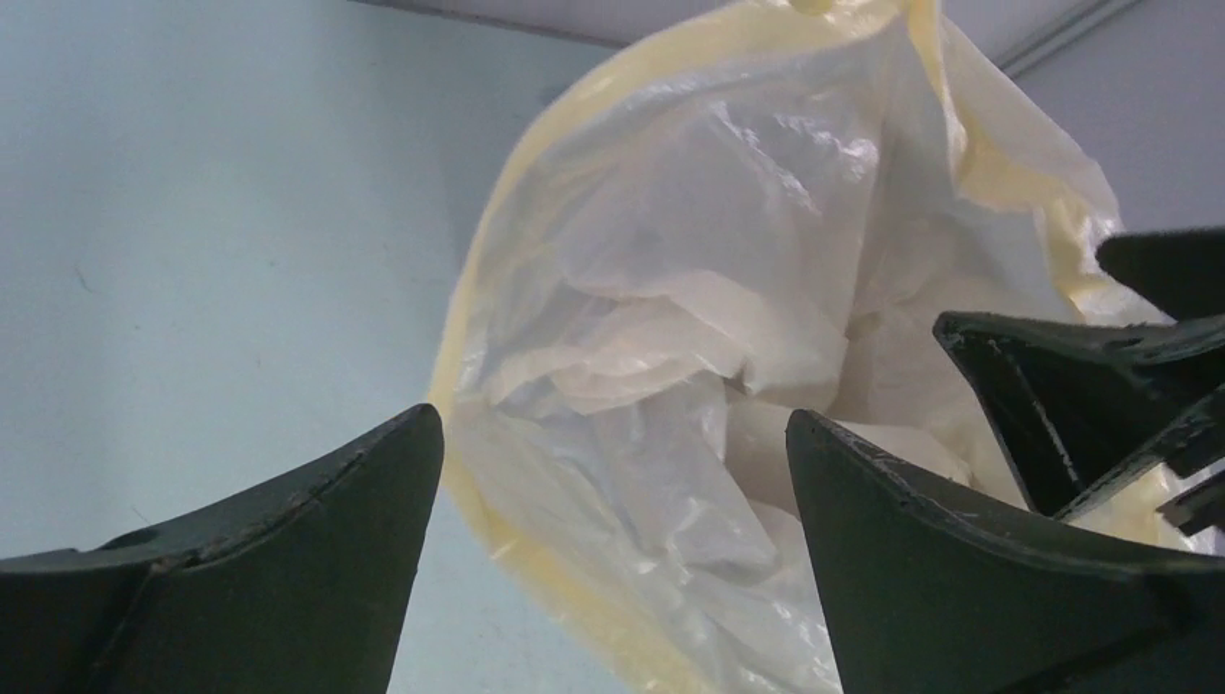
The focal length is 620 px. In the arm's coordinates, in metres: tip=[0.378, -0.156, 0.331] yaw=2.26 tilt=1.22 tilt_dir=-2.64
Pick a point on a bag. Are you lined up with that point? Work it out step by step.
Bag: pixel (793, 184)
Going straight down, the gripper lands at: (519, 456)
Gap right in the picture ≈ 0.103 m
Gap up in the picture ≈ 0.113 m
Picture right, in the arm's axes = (cos(yaw), sin(yaw)) = (cos(2.26), sin(2.26)) = (-0.636, 0.772)
Picture up, in the arm's axes = (-sin(yaw), cos(yaw)) = (-0.772, -0.636)
Move = gap right × picture right + gap up × picture up = 0.103 × (-0.636, 0.772) + 0.113 × (-0.772, -0.636) = (-0.153, 0.008) m
New position = tip + move = (0.378, -0.156) + (-0.153, 0.008) = (0.225, -0.148) m
Length of the move = √((-0.153)² + 0.008²) = 0.153 m
Lined up (within 0.02 m)? 0.153 ≥ 0.02, so no
